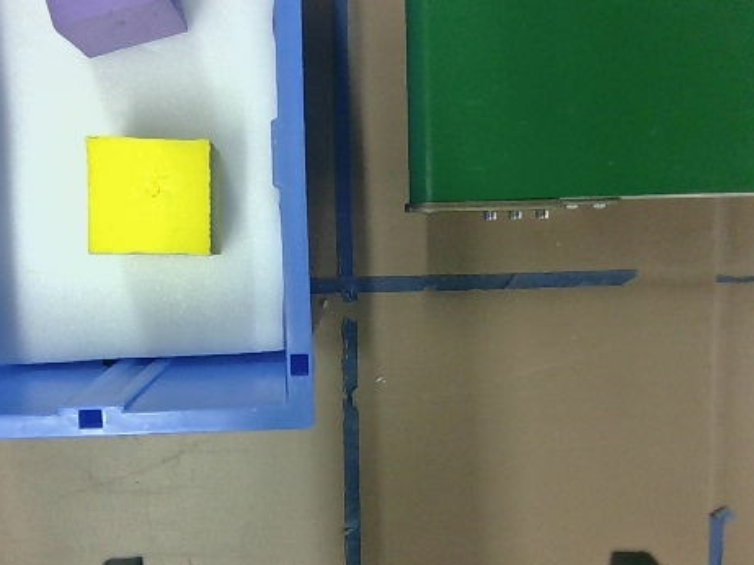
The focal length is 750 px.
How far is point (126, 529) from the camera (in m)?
0.491
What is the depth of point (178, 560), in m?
0.493
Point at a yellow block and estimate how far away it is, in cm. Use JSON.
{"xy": [147, 185], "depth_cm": 38.9}
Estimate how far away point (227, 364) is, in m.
0.442
